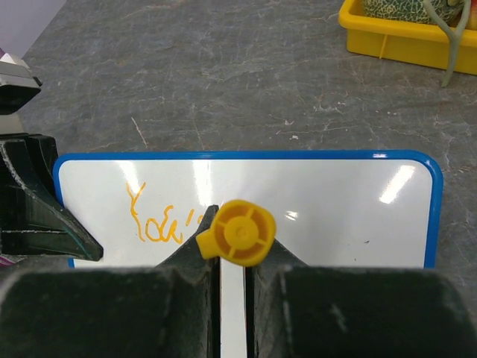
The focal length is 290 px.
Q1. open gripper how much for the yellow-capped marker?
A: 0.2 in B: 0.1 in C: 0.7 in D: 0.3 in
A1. C: 0.7 in

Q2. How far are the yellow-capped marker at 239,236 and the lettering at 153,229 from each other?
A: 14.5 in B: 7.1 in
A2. B: 7.1 in

